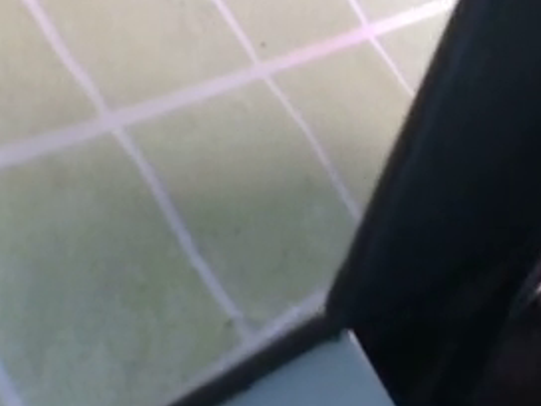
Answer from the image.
point (185, 114) depth (from camera):
194 millimetres.
point (172, 353) depth:
162 millimetres.
point (66, 239) range from camera:
158 millimetres.
closer: point (293, 281) or point (309, 381):
Point (309, 381).
viewer distance to point (14, 88):
166 millimetres.
